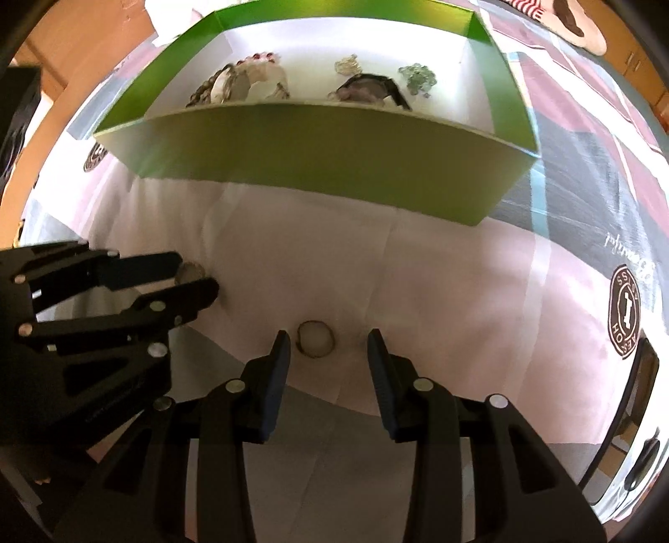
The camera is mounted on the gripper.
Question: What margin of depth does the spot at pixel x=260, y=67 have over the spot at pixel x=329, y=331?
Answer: About 1.0 inches.

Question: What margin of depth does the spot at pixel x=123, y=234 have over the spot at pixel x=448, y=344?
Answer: About 1.6 inches.

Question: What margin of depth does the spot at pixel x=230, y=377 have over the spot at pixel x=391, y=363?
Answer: About 1.6 inches.

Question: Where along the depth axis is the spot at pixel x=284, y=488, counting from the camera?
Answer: About 4.3 inches.

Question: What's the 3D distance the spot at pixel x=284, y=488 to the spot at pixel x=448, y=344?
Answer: About 5.0 inches.

